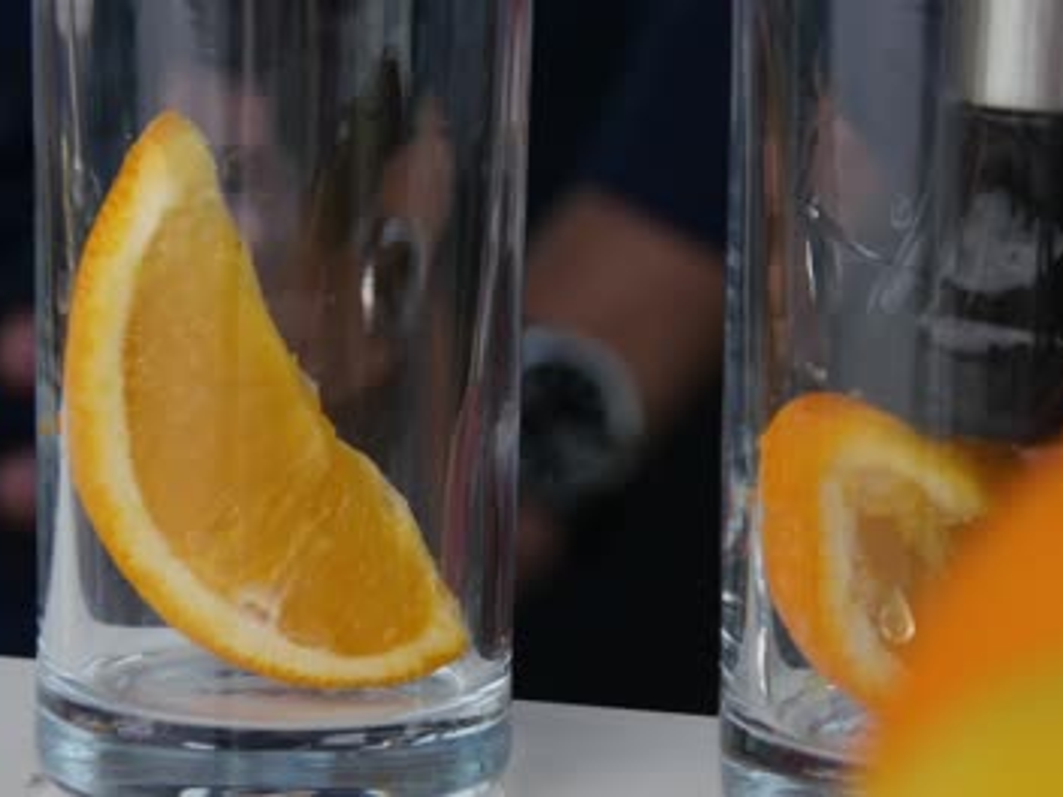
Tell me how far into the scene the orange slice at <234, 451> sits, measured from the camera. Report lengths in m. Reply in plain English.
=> I'd say 0.452 metres.
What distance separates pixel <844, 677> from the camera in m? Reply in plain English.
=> Depth: 0.436 metres.
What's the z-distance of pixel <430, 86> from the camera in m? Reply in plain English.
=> Around 0.457 metres.
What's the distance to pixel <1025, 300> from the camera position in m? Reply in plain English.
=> About 0.425 metres from the camera.
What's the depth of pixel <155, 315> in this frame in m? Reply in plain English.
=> Depth: 0.453 metres.
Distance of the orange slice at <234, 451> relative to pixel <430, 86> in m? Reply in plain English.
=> 0.047 metres
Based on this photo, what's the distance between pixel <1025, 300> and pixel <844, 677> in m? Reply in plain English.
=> Approximately 0.046 metres.
